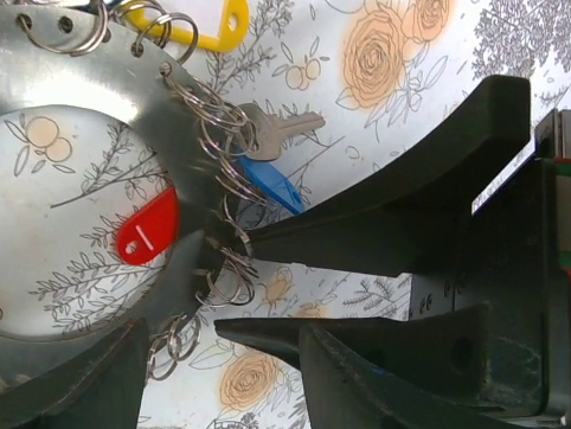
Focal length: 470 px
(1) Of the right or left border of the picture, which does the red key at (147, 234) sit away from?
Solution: right
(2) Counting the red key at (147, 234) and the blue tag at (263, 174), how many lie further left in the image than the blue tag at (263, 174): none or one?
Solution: one
